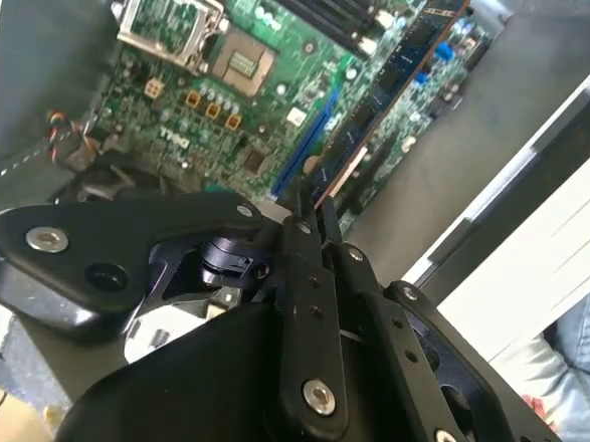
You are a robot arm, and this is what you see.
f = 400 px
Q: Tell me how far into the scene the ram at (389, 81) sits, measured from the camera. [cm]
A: 14.0 centimeters from the camera.
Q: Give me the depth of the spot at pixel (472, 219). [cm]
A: About 20.9 centimeters from the camera.
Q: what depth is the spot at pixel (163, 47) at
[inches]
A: Depth: 11.9 inches.
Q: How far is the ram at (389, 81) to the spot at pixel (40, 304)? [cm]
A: They're about 12.4 centimeters apart.
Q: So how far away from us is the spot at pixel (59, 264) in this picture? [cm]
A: Somewhere near 6.7 centimeters.
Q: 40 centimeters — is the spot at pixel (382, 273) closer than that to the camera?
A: Yes
